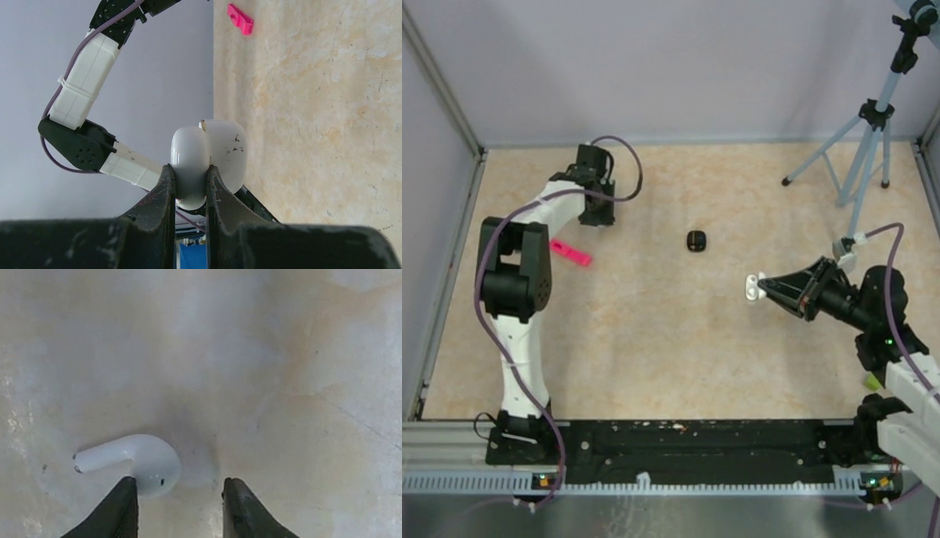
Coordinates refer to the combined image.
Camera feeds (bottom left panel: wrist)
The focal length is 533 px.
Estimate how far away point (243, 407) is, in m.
0.154
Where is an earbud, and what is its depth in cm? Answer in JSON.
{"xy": [133, 454], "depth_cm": 15.8}
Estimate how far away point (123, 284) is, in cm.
14.3
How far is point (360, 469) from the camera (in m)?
0.159
